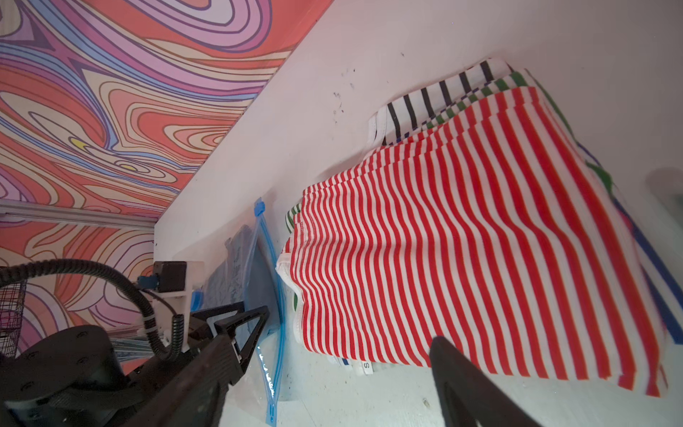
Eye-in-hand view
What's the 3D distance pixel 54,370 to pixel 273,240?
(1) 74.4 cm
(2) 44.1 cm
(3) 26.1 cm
(3)
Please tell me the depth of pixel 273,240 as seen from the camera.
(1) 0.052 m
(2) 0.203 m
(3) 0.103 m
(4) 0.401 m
(4)
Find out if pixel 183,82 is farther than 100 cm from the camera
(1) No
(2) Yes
(1)
